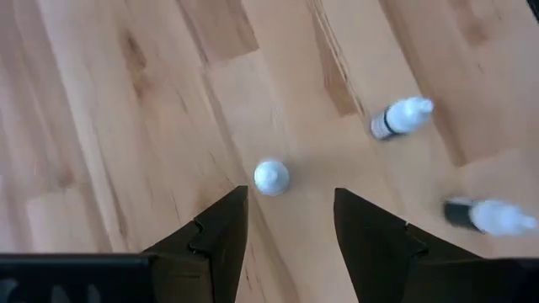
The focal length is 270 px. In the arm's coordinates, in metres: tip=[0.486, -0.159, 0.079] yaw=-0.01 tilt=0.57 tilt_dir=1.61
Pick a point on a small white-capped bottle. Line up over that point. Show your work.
Small white-capped bottle: pixel (493, 217)
Going straight down, the gripper lands at: (291, 206)
Offset right in the image ~ 0.099 m
Offset up in the image ~ -0.007 m
Image right, in the arm's axes = (cos(yaw), sin(yaw)) = (cos(-0.01), sin(-0.01)) = (1.000, -0.010)
Image up, in the arm's axes = (-sin(yaw), cos(yaw)) = (0.010, 1.000)
Move = offset right * image right + offset up * image up = 0.099 * (1.000, -0.010) + (-0.007) * (0.010, 1.000) = (0.099, -0.008) m
Target = tip + move = (0.486, -0.159) + (0.099, -0.008) = (0.585, -0.167) m
Distance to move = sqrt(0.099**2 + (-0.008)**2) = 0.099 m
Lined up to begin with (within 0.02 m)? 0.099 >= 0.02, so no
